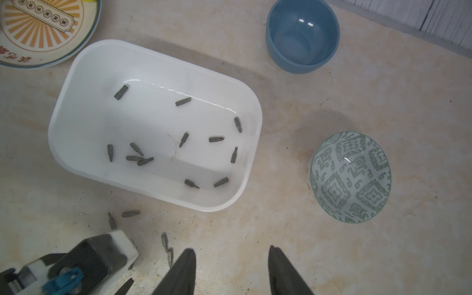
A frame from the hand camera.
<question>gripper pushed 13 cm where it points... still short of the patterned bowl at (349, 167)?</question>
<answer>yes</answer>
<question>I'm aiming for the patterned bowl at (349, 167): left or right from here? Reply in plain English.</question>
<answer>Going by the photo, right.</answer>
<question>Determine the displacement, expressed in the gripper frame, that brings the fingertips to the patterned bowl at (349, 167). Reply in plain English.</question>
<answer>Move the gripper 19.1 cm to the right, 5.3 cm down and 17.5 cm forward.</answer>
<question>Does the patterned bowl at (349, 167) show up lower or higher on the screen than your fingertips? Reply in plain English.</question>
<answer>The patterned bowl at (349, 167) is higher in the picture.</answer>
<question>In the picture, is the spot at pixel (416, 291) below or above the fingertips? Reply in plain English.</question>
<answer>In the picture, the spot at pixel (416, 291) is below the fingertips.</answer>
